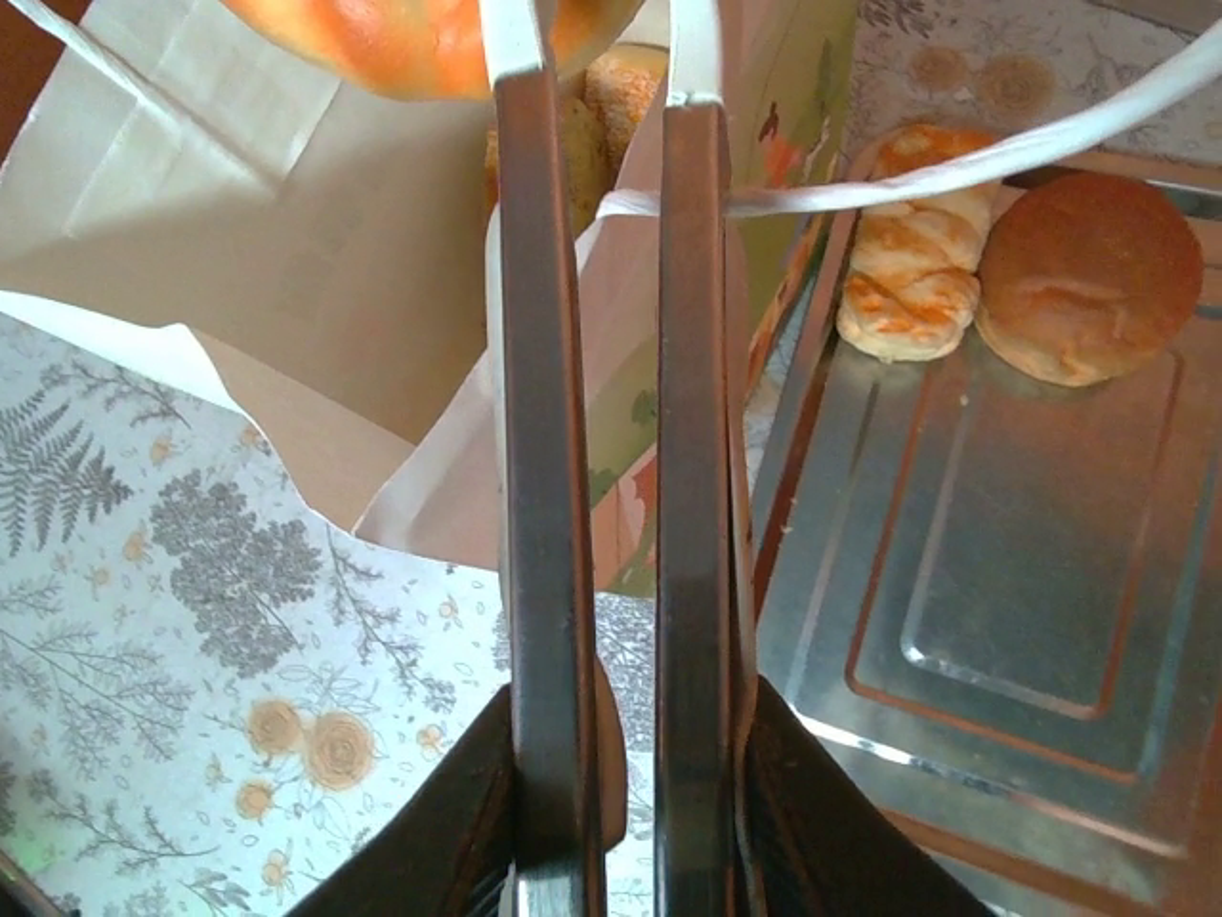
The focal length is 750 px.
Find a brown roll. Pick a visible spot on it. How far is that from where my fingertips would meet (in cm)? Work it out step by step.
Where the fingertips would meet: pixel (629, 714), depth ≈ 9.6 cm
Brown roll: pixel (1089, 277), depth ≈ 31.4 cm
Forward = object depth - fingertip depth = 31.4 - 9.6 = 21.8 cm
Right of the fingertips ≈ 20.1 cm
Down from the fingertips ≈ -11.2 cm
Total distance = √(forward² + right² + down²) = √(21.8² + 20.1² + (-11.2)²) = 31.7 cm
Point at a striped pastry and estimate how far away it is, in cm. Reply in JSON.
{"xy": [913, 287], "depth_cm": 33.2}
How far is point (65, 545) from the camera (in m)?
0.447
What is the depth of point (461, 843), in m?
0.064
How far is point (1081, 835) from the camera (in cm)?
31.8
